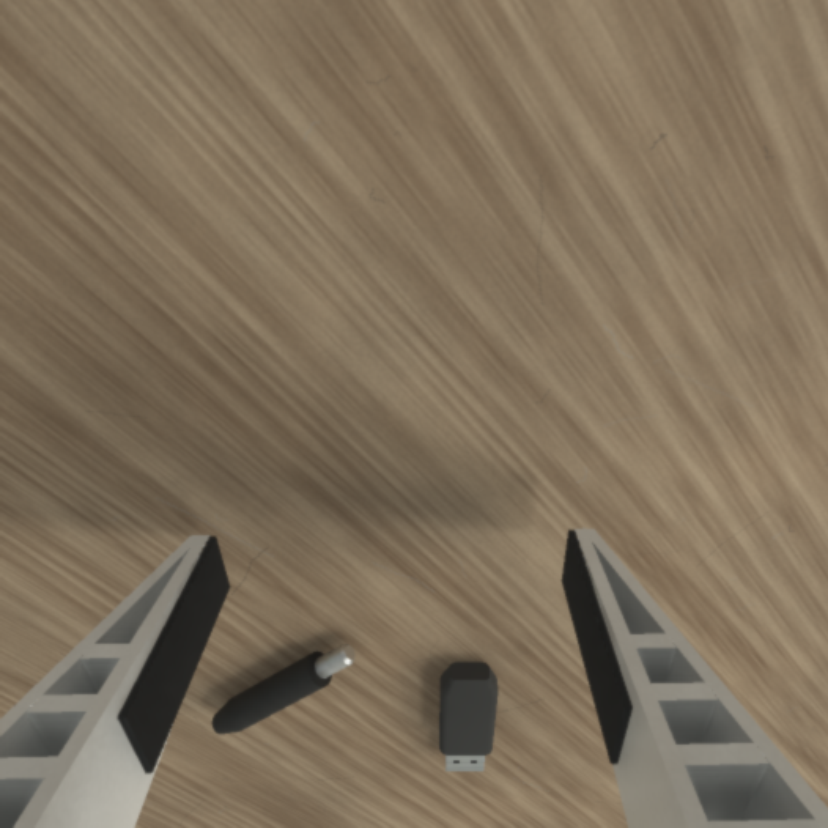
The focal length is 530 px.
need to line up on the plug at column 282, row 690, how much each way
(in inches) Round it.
1 left, then 2 down
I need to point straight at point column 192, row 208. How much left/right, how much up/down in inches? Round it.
1 left, then 3 up
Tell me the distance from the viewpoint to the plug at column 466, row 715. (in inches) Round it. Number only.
6
